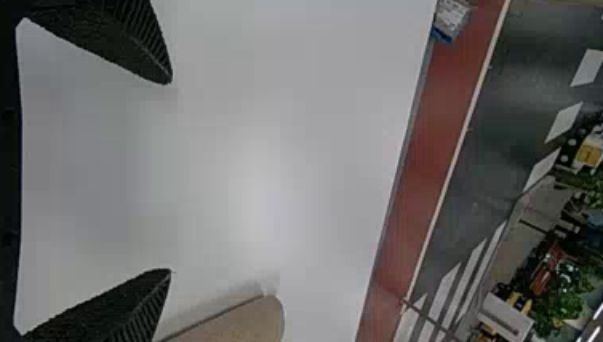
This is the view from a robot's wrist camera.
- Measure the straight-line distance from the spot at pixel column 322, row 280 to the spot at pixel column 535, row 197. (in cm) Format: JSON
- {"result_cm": 765.1}
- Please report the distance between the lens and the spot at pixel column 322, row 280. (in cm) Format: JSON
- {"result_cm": 46.4}
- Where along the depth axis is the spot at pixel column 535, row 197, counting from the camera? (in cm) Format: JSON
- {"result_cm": 659.9}
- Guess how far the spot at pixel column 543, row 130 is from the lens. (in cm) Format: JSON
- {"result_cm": 504.5}
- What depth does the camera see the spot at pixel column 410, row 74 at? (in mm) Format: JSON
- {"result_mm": 411}
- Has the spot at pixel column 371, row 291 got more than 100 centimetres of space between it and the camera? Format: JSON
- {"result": true}
